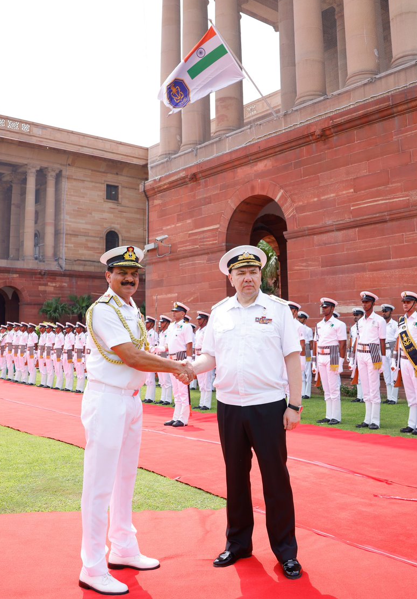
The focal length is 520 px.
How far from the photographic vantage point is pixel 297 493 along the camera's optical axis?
5.20 m

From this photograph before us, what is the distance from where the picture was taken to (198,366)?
3963 mm

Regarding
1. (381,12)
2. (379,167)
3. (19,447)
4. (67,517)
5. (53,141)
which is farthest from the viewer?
(53,141)

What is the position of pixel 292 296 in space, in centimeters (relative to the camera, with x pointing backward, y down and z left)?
(-1503, -9, -240)

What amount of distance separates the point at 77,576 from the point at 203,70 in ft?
49.4

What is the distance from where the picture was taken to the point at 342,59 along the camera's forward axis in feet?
61.1

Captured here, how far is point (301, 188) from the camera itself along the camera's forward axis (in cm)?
1504

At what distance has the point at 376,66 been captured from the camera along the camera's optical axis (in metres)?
15.0

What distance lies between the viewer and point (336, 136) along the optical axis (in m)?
14.3

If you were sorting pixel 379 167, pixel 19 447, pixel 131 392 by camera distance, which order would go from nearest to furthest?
pixel 131 392
pixel 19 447
pixel 379 167

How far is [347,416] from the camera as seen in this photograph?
10.8 metres

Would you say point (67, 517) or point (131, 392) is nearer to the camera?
point (131, 392)

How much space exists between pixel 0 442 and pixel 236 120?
14854 millimetres

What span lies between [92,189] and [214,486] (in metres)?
35.5

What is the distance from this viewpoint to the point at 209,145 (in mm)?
18625

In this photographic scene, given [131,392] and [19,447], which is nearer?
[131,392]

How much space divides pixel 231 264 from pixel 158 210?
644 inches

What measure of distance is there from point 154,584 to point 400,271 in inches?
429

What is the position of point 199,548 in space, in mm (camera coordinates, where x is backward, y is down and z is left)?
(-3816, 1817, 65)

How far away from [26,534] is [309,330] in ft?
34.0

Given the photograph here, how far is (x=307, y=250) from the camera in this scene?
579 inches

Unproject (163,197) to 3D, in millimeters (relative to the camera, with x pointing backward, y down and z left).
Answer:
(-19731, -3837, 1714)

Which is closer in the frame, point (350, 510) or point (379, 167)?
point (350, 510)
